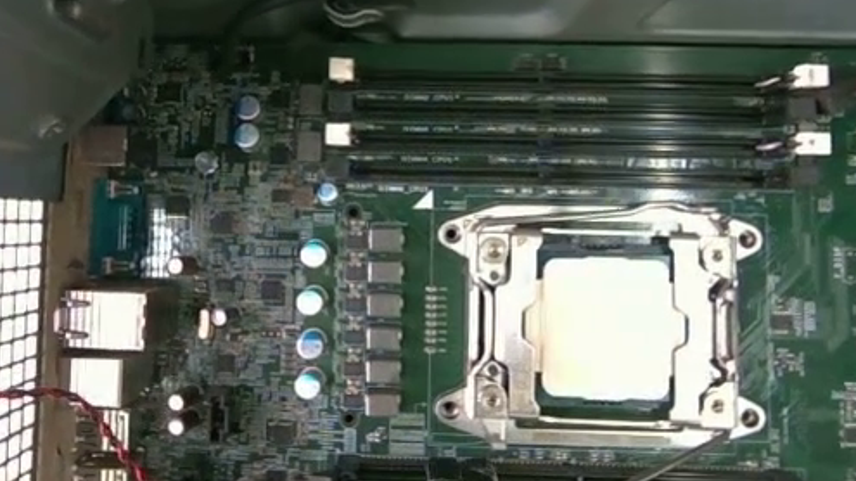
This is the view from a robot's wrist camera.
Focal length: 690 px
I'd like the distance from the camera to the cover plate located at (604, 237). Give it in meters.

approximately 0.217 m

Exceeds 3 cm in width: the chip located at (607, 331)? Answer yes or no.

yes

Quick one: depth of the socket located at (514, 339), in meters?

approximately 0.213 m

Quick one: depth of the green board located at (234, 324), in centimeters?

approximately 22.3 cm

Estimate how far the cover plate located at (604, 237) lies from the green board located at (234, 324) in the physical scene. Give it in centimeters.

approximately 12.1 cm

